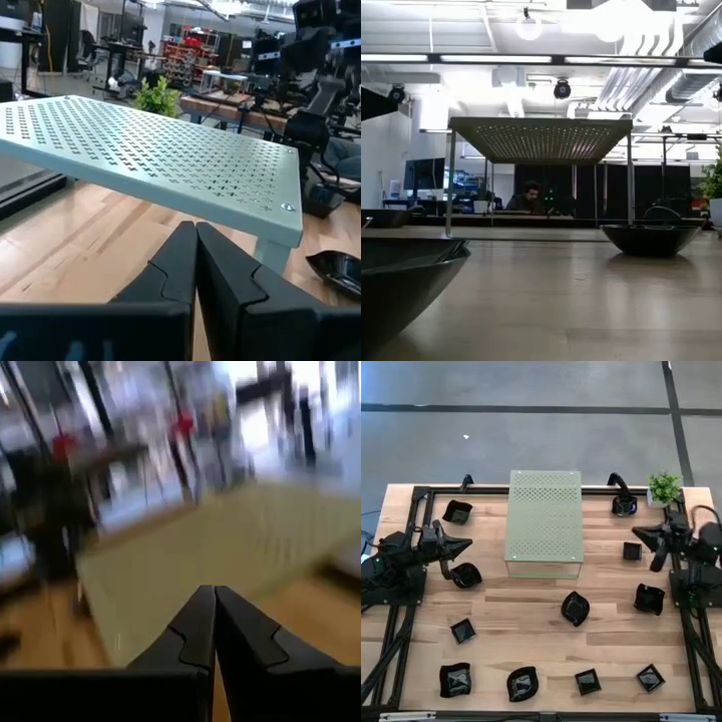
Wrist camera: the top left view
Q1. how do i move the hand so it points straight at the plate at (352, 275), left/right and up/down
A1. The offset is 8.7 inches right and 7.6 inches down.

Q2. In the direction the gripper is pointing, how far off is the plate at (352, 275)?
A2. 9.8 inches in the pointing direction.

